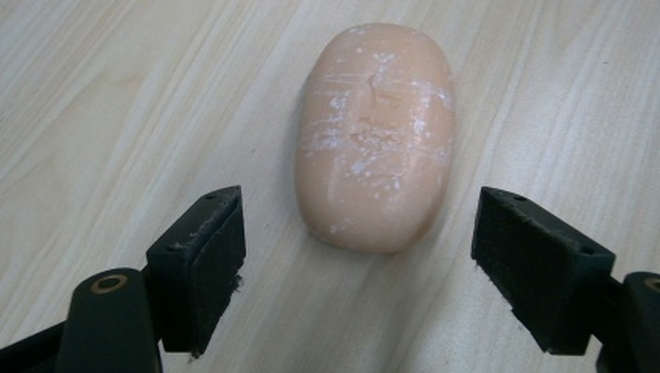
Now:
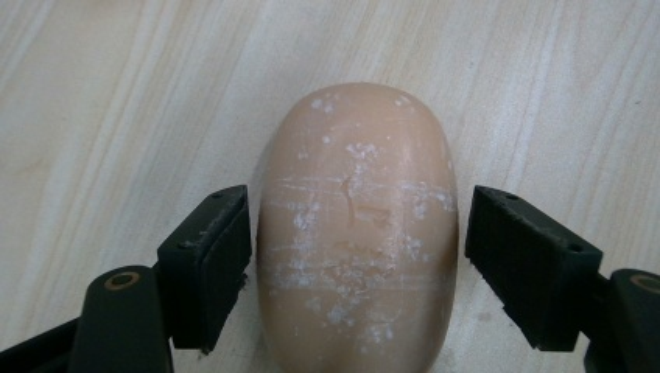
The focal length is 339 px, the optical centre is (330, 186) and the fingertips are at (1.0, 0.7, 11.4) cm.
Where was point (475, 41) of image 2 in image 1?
[476, 12]
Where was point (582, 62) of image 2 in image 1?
[561, 32]
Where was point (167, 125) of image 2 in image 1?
[234, 56]
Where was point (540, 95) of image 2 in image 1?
[526, 53]
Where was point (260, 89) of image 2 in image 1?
[308, 36]
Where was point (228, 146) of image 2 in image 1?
[279, 75]
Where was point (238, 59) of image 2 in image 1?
[293, 15]
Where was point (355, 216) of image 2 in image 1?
[376, 100]
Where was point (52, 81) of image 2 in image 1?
[152, 21]
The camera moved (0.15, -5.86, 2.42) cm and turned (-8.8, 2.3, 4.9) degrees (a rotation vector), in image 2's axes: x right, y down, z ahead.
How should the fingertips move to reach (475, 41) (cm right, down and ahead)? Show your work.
Match in image 1: (476, 12)
Lens distortion: small
With the camera's turn undone = (476, 12) rotated by (8.8, -2.3, -4.9) degrees = (455, -69)
Shift in y = -69 - 41 = -110 px
Pixels from centre = -69 - 186 = -255 px
Depth = (focal length · move down - pixels from centre · move ahead) / shift = (339 · (-5.86) - (-255) · 2.42) / (-110) = (-1986.54 - (-617.1)) / (-110) = -1369.44 / (-110) = 12.4 cm
Right of the camera = (x - centre x) · depth / focal length = (475 - 330) · 12.4 / 339 = 5.3 cm
Down from the camera = (y - centre y) · depth / focal length = (41 - 186) · 12.4 / 339 = -5.3 cm
From the fingertips = (right, down, depth) - fingertips = (5.3, -5.3, 12.4) - (1.0, 0.7, 11.4) = (4.3, -6.0, 1.0) cm
Between the fingers? no
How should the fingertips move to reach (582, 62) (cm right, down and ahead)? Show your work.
Match in image 1: (561, 32)
Lens distortion: small
With the camera's turn undone = (561, 32) rotated by (8.8, -2.3, -4.9) degrees = (544, -51)
Shift in y = -51 - 62 = -113 px
Pixels from centre = -51 - 186 = -237 px
Depth = (focal length · move down - pixels from centre · move ahead) / shift = (339 · (-5.86) - (-237) · 2.42) / (-113) = (-1986.54 - (-573.54)) / (-113) = -1413 / (-113) = 12.5 cm
Right of the camera ≈ 9.4 cm
Down from the camera ≈ -4.7 cm
From the fingertips = (right, down, depth) - fingertips = (9.4, -4.7, 12.5) - (1.0, 0.7, 11.4) = (8.4, -5.4, 1.1) cm
Between the fingers? no
